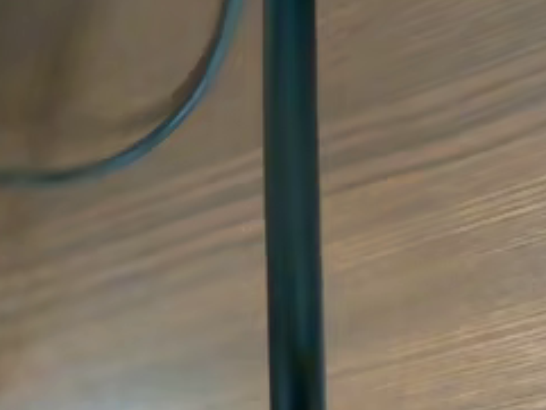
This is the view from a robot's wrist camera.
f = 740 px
Please tell me the depth of the spot at (130, 275) as seen from the camera. I need it in cm. Just the number.
34.7
How much extra depth does the spot at (261, 406) have over the spot at (524, 345) in cm? Just the number.
4.8
Depth-wise, which is further back, the spot at (84, 293) or the spot at (433, 91)?
spot at (84, 293)
For the log: distance between the spot at (98, 291) and the spot at (50, 370) in cm? Just the number.
5.5
